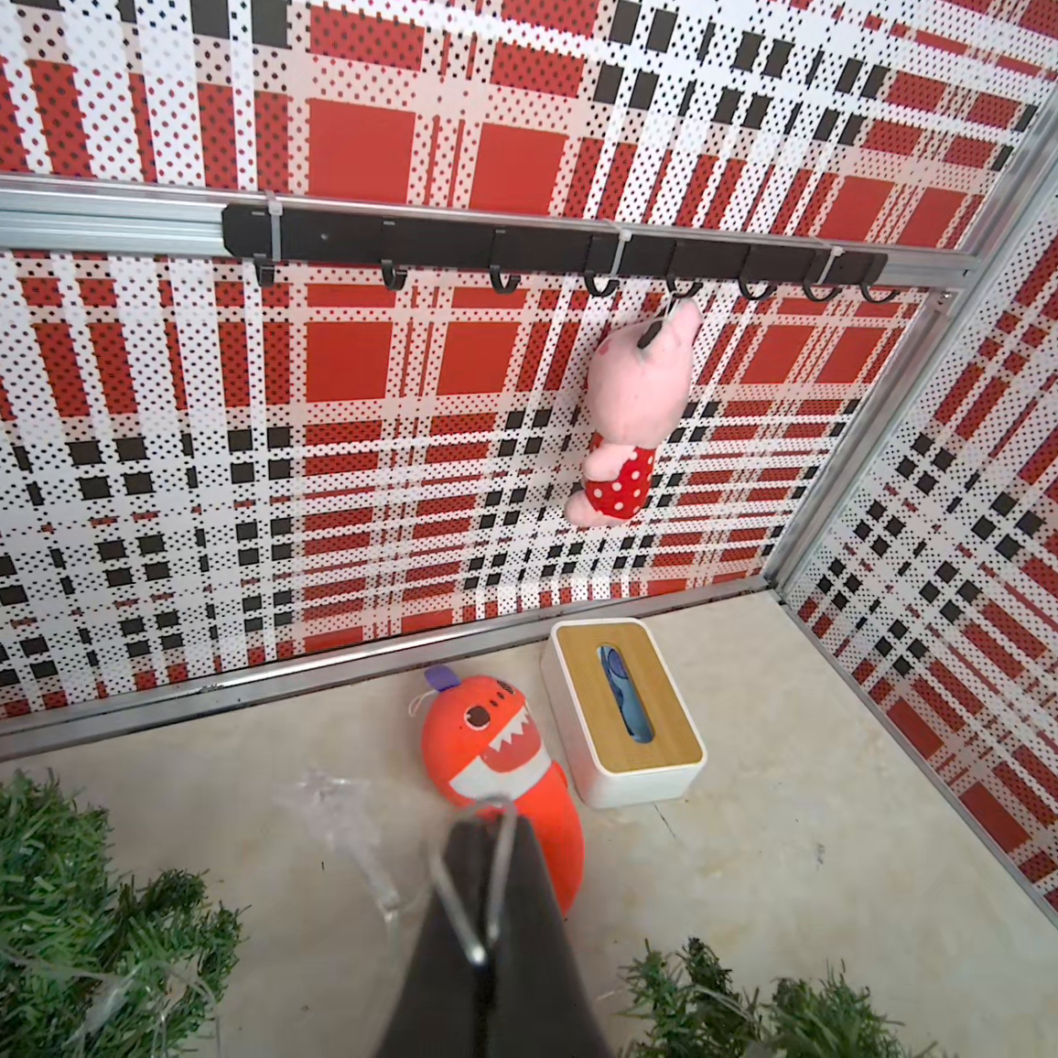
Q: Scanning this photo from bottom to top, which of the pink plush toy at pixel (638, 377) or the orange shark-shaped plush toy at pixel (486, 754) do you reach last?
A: the pink plush toy
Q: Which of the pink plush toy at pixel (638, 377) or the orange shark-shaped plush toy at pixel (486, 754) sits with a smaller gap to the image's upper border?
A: the pink plush toy
